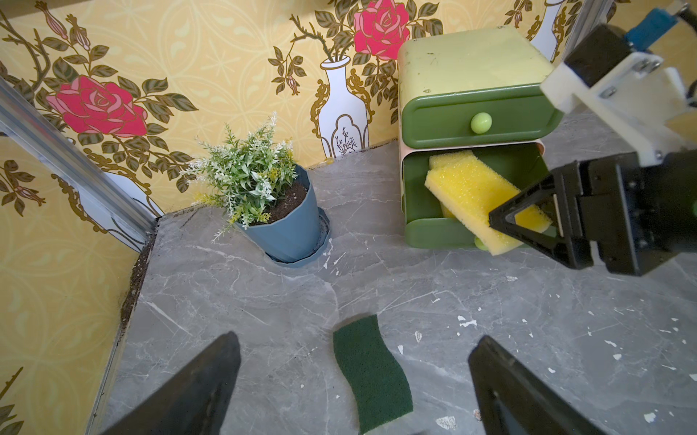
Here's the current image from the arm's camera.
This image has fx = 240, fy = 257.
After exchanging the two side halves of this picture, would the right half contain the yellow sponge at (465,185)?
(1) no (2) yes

(1)

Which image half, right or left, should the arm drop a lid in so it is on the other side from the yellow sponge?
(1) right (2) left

(2)

